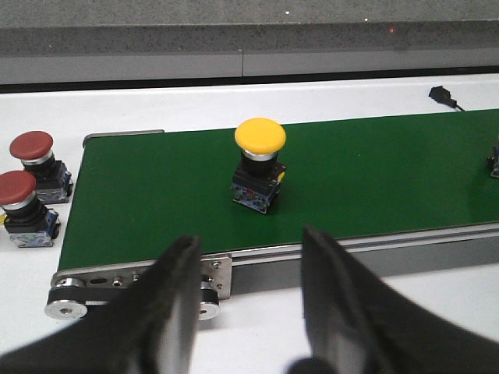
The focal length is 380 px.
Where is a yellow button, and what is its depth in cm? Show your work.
Pixel: (259, 135)
Opposite edges: (235, 135), (285, 135)
Apparent span = 285 - 235 = 50 px
Real span ~ 3.7 cm
Distance = focal length * real span / apparent span = 380 * 3.7 / 50 = 28.1 cm
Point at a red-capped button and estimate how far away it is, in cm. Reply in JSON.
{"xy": [33, 144], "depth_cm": 36.3}
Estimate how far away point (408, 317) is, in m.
0.07
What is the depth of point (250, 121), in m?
0.29
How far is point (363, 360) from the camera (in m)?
0.07
